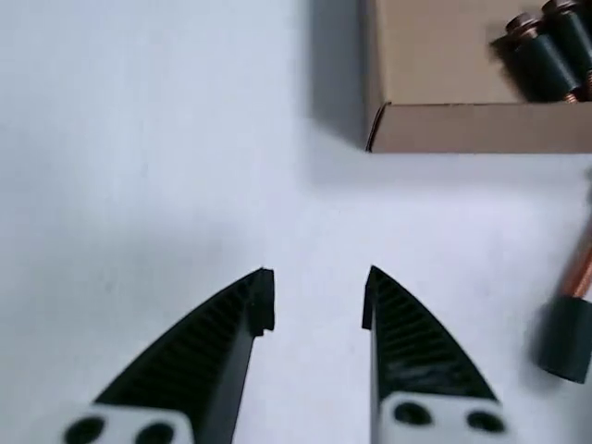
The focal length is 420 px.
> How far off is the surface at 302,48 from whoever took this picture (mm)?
I'd estimate 248 millimeters.
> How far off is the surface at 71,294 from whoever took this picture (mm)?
I'd estimate 207 millimeters.
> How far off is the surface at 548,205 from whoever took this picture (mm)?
I'd estimate 215 millimeters.
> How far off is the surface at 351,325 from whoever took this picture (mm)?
I'd estimate 199 millimeters.
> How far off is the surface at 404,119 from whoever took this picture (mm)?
I'd estimate 186 millimeters.
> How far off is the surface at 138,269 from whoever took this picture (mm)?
I'd estimate 210 millimeters.
